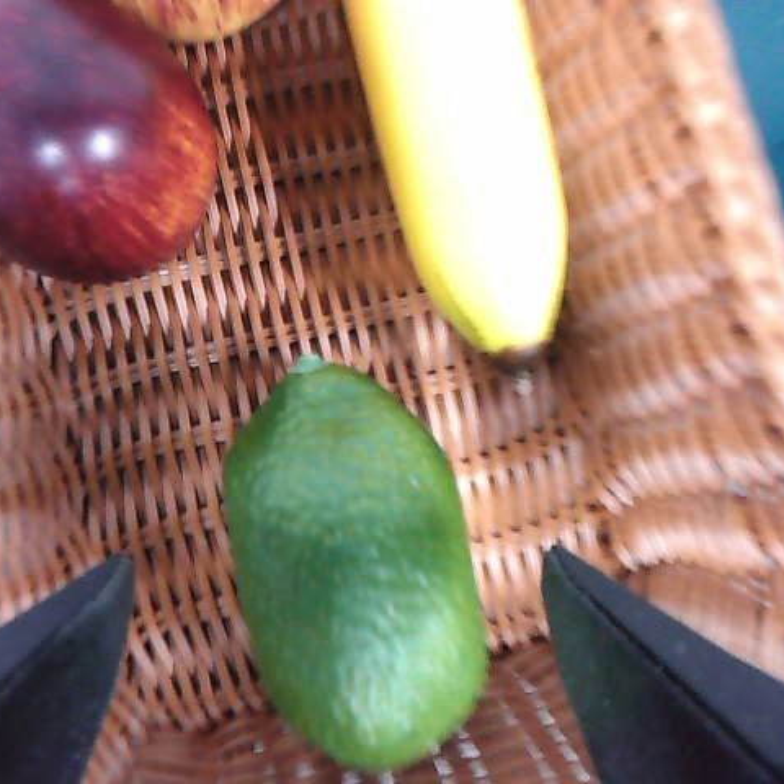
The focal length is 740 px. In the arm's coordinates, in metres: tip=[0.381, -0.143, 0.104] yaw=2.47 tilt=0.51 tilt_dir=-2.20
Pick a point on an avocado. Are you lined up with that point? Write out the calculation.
Avocado: pixel (353, 562)
Going straight down, the gripper lands at: (348, 563)
Offset right in the image ≈ 0.001 m
Offset up in the image ≈ 0.001 m
Image right, in the arm's axes = (cos(yaw), sin(yaw)) = (cos(2.47), sin(2.47)) = (-0.783, 0.622)
Image up, in the arm's axes = (-sin(yaw), cos(yaw)) = (-0.622, -0.783)
Move = offset right · image right + offset up · image up = 0.001 · (-0.783, 0.622) + 0.001 · (-0.622, -0.783) = (-0.001, 0.000) m
Target = tip + move = (0.381, -0.143) + (-0.001, 0.000) = (0.380, -0.143) m
Distance to move = √((-0.001)² + 0.000²) = 0.001 m
Lined up (within 0.02 m)? 0.001 < 0.02, so yes
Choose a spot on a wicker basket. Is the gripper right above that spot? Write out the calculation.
Wicker basket: pixel (654, 409)
Going straight down, the gripper lands at: (348, 563)
Offset right in the image ≈ 0.070 m
Offset up in the image ≈ 0.033 m
Image right, in the arm's axes = (cos(yaw), sin(yaw)) = (cos(2.47), sin(2.47)) = (-0.783, 0.622)
Image up, in the arm's axes = (-sin(yaw), cos(yaw)) = (-0.622, -0.783)
Move = offset right · image right + offset up · image up = 0.070 · (-0.783, 0.622) + 0.033 · (-0.622, -0.783) = (-0.075, 0.018) m
Target = tip + move = (0.381, -0.143) + (-0.075, 0.018) = (0.306, -0.125) m
Distance to move = √((-0.075)² + 0.018²) = 0.077 m
Lined up (within 0.02 m)? 0.077 ≥ 0.02, so no
